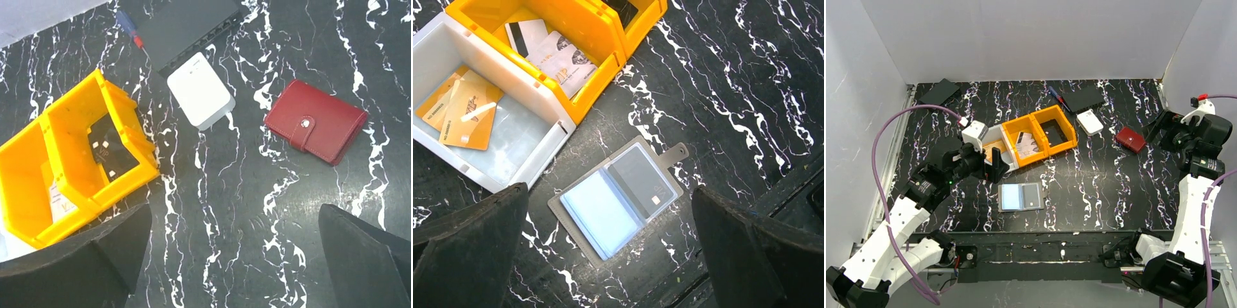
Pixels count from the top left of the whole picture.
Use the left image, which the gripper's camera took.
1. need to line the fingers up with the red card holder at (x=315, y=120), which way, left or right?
Right
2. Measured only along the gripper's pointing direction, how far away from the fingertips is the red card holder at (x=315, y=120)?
Approx. 202 millimetres
